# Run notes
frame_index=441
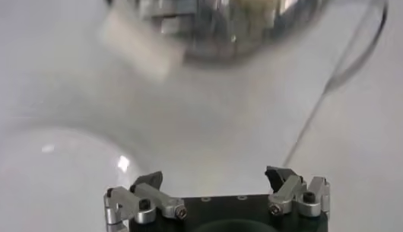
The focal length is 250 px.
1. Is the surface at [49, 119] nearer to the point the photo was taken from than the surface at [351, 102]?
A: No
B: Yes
B: Yes
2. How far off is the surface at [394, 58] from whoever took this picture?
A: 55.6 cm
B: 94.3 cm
A: 55.6 cm
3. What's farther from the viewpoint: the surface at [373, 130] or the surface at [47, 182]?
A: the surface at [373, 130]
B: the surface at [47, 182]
A: the surface at [373, 130]
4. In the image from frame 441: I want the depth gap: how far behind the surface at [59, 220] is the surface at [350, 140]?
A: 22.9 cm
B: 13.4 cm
B: 13.4 cm
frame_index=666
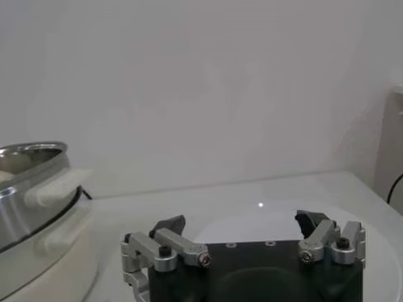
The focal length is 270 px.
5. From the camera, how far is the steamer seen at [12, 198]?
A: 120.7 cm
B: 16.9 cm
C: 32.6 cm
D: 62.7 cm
C: 32.6 cm
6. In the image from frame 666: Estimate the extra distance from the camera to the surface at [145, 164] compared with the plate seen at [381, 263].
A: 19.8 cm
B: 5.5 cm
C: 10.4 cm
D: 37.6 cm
D: 37.6 cm
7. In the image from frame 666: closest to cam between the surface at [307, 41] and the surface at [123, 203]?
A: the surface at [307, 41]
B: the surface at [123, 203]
A: the surface at [307, 41]
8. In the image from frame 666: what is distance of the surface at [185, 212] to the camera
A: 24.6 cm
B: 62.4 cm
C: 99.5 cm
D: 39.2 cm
B: 62.4 cm
